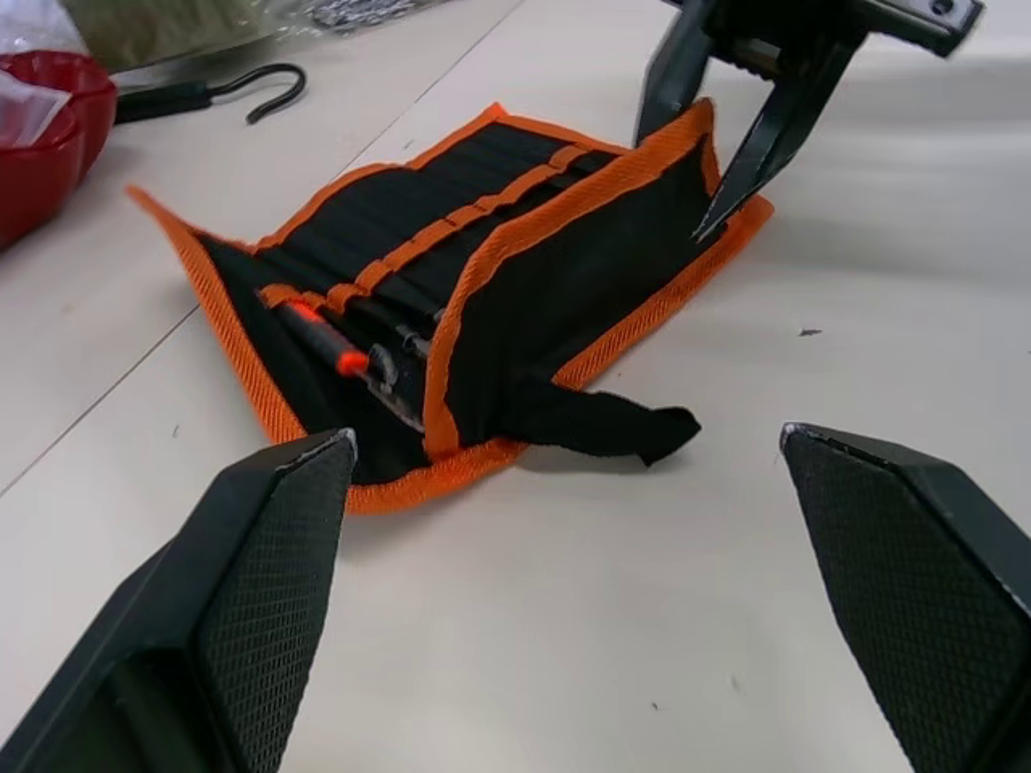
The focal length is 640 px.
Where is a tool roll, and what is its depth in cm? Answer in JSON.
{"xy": [500, 264], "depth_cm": 16.7}
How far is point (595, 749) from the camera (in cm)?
12.4
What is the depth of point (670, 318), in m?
0.214
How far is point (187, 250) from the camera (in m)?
0.209
